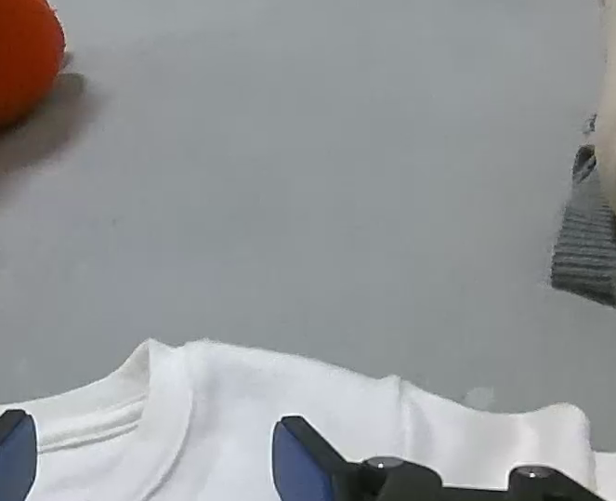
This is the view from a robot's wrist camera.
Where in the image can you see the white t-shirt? (221, 481)
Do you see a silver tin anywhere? no
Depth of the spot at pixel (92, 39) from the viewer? 52.9 centimeters
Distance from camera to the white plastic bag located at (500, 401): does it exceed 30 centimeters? I can't see the white plastic bag here.
